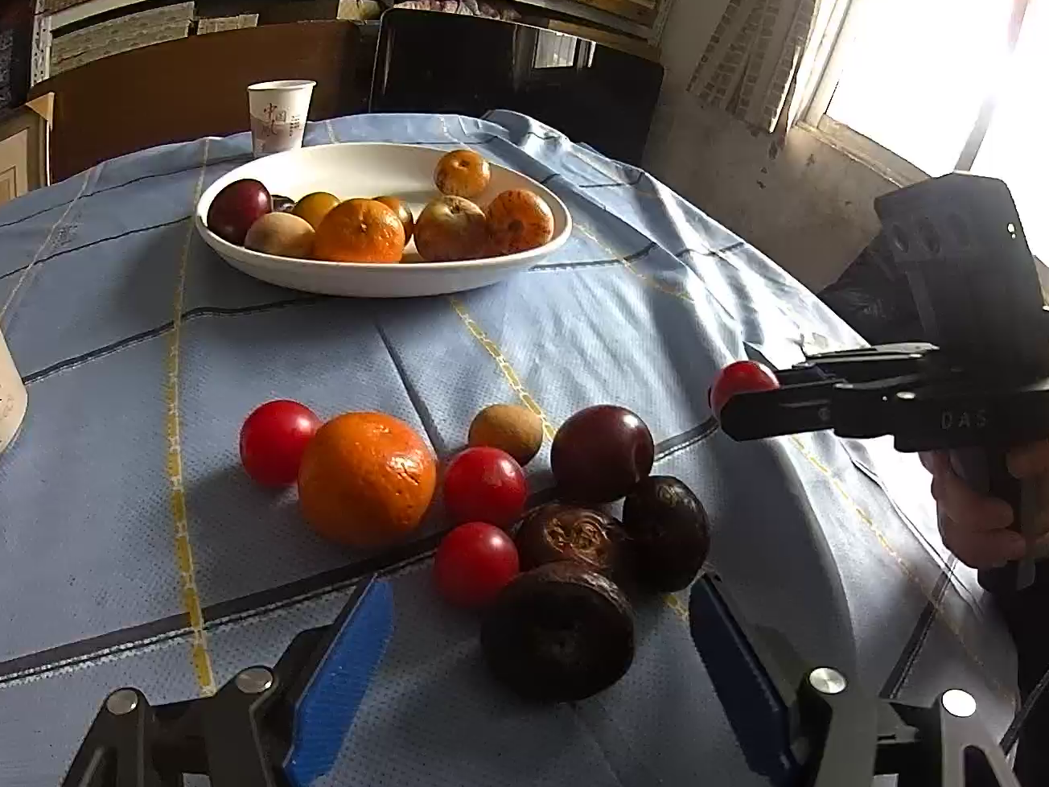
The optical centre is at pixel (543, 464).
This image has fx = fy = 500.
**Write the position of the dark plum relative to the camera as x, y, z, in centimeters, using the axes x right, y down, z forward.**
(2.2, -0.1, 17.6)

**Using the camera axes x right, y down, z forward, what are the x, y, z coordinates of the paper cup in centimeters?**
(-25.7, -33.6, 35.3)

